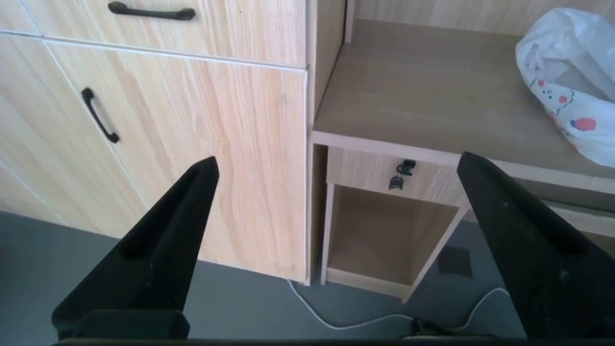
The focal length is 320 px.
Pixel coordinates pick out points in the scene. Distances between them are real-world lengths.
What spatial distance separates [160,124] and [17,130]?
45.8 cm

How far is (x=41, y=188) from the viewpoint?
101.0cm

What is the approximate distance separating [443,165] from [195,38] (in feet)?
1.498

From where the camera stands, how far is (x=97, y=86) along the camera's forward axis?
23.30 inches

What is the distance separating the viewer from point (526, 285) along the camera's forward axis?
0.089m

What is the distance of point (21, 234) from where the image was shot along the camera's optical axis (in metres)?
1.272

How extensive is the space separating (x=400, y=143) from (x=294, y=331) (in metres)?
0.762

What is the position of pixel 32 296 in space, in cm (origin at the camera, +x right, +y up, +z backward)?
(-98.5, -40.4, -111.2)

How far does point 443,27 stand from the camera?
787mm

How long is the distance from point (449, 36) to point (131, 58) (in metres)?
0.702

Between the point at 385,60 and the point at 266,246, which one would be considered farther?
the point at 266,246

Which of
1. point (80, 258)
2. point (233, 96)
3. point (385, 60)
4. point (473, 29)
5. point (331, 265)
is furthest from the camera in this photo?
point (80, 258)

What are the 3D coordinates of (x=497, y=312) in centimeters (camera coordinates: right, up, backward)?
(62.3, -42.9, -103.0)

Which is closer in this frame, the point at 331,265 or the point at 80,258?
the point at 331,265

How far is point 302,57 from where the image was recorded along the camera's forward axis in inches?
17.76

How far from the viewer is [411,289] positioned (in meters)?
0.967

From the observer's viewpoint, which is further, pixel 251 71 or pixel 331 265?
pixel 331 265

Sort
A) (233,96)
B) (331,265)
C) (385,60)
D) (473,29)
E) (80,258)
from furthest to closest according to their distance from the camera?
1. (80,258)
2. (331,265)
3. (473,29)
4. (385,60)
5. (233,96)

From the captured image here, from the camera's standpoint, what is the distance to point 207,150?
2.140ft

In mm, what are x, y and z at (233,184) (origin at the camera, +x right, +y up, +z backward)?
(-170, -4, -719)

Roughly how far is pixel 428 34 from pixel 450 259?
0.776 metres

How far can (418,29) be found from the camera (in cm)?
78.0

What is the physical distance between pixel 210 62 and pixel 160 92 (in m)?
0.137
